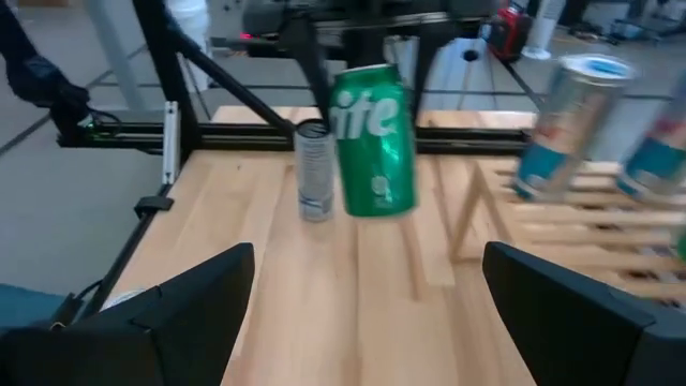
(1) Please, the length of the green can located at (368, 108)?
[A] 0.174 metres
[B] 0.116 metres
[C] 0.262 metres
Solution: B
(2) Any idea how wide the green can located at (368, 108) is?
[A] 0.029 metres
[B] 0.060 metres
Solution: B
(3) Can you estimate how far the printed can located at (651, 176) is from the green can located at (368, 108)?
[A] 0.178 metres
[B] 0.107 metres
[C] 0.296 metres
Solution: C
(4) Which lies at the greater depth: the green can located at (368, 108) or the printed can located at (651, 176)?
[A] the printed can
[B] the green can
Solution: A
